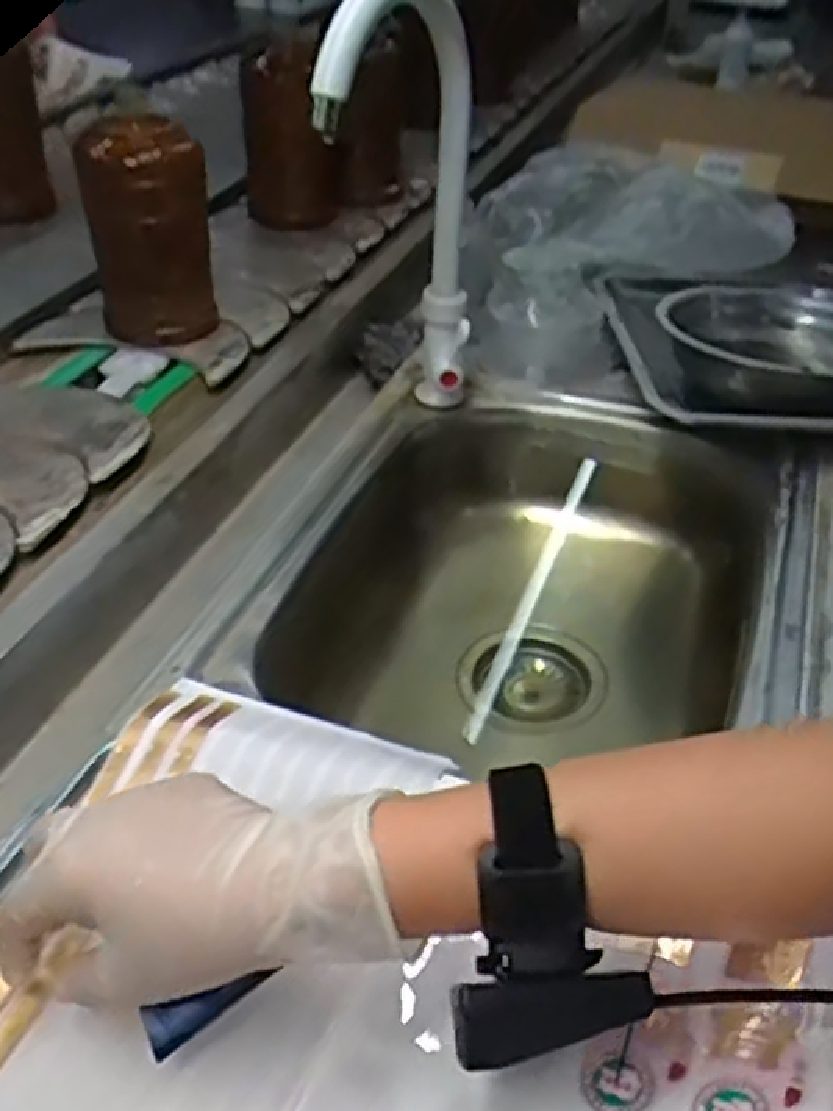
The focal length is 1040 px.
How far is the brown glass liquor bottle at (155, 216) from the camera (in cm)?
78.8
